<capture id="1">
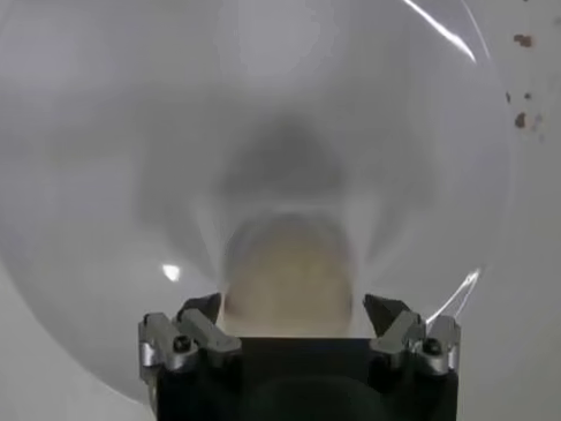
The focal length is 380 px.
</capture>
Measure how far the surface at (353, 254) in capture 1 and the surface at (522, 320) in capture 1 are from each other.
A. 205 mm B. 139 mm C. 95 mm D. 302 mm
B
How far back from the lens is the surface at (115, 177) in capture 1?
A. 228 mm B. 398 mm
A
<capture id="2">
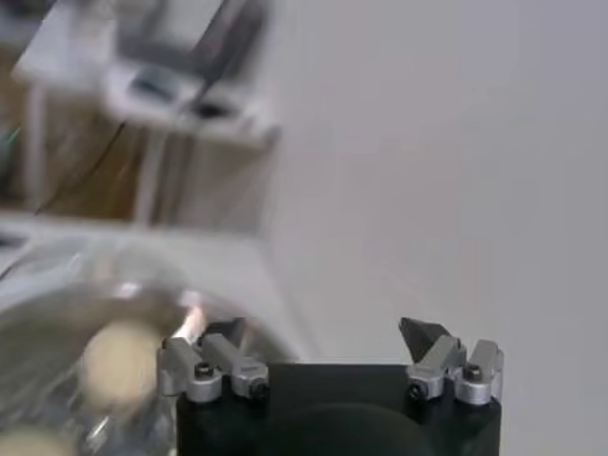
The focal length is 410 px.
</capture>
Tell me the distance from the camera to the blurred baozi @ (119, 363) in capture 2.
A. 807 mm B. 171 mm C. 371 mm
C
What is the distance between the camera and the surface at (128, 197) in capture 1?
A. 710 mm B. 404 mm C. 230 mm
C
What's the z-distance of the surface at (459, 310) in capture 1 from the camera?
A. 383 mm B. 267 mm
B
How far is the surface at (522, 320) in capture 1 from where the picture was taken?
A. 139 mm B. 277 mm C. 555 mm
B
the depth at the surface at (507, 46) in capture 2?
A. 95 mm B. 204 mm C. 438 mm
C
